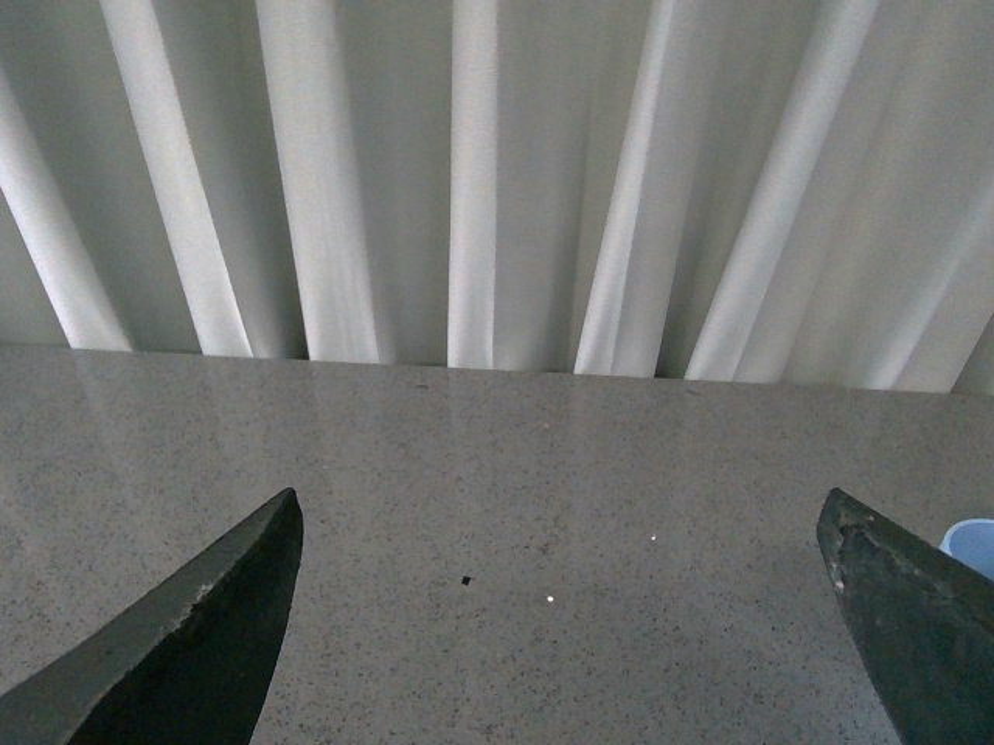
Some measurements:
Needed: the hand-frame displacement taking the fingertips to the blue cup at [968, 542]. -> 25.7 cm right, 18.2 cm down, 17.6 cm forward
